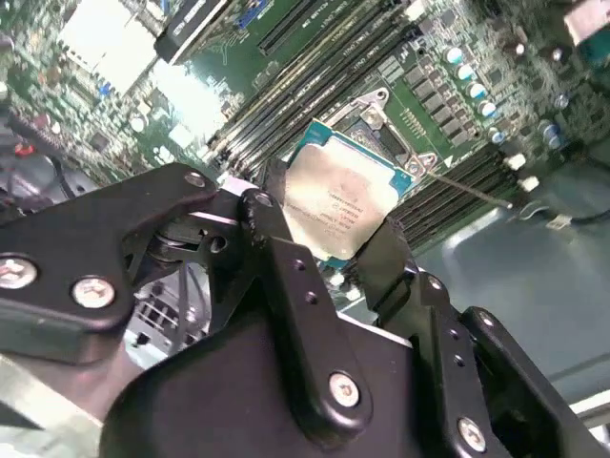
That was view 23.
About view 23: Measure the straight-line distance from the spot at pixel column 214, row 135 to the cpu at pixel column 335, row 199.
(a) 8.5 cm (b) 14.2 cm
(b) 14.2 cm
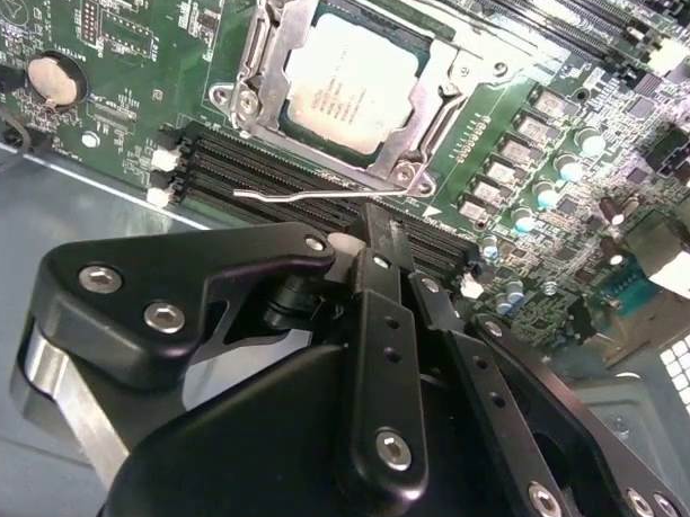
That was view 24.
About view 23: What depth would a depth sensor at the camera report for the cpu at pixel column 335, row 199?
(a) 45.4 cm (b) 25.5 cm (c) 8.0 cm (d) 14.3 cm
(d) 14.3 cm
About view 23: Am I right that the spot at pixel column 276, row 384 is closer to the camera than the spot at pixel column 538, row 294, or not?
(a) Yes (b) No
(a) Yes
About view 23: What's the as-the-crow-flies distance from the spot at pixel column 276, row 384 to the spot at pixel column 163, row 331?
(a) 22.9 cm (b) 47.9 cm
(a) 22.9 cm
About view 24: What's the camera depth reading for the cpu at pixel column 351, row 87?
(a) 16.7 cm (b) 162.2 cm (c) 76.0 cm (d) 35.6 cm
(a) 16.7 cm
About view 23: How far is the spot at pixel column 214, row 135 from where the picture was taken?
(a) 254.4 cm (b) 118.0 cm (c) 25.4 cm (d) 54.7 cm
(c) 25.4 cm
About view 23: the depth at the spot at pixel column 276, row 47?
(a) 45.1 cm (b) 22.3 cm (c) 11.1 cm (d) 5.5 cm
(b) 22.3 cm
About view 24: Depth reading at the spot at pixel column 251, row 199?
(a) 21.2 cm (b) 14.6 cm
(a) 21.2 cm
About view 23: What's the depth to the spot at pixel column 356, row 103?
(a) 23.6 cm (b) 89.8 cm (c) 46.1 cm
(a) 23.6 cm
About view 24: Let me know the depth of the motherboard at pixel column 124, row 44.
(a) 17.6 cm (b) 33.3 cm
(a) 17.6 cm
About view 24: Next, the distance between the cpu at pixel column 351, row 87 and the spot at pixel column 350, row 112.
1.0 cm
